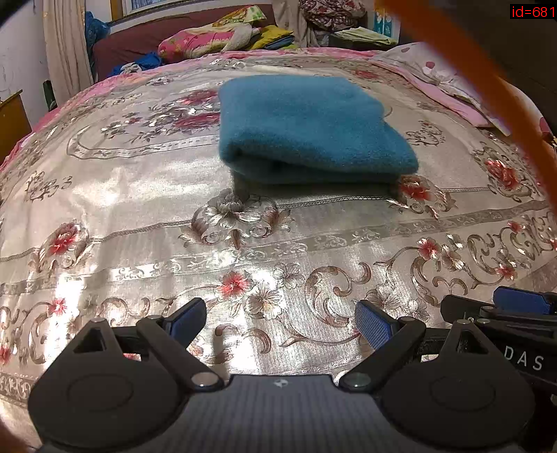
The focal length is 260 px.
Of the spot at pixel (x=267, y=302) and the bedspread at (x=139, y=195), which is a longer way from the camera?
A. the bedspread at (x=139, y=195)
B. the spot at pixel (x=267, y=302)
A
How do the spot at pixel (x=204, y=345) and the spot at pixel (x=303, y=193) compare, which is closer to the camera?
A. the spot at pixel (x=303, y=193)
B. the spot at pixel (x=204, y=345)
B
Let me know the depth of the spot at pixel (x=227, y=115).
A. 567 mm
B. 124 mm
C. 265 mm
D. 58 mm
C
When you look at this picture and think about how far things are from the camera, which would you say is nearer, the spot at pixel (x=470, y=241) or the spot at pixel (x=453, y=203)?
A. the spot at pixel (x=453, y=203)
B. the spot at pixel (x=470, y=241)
B
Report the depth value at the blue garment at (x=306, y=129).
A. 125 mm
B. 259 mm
B
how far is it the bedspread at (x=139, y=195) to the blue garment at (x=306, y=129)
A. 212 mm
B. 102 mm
A
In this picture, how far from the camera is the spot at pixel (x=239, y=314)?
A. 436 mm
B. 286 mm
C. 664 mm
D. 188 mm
D
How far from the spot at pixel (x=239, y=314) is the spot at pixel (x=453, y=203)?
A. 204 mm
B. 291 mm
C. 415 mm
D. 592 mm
B
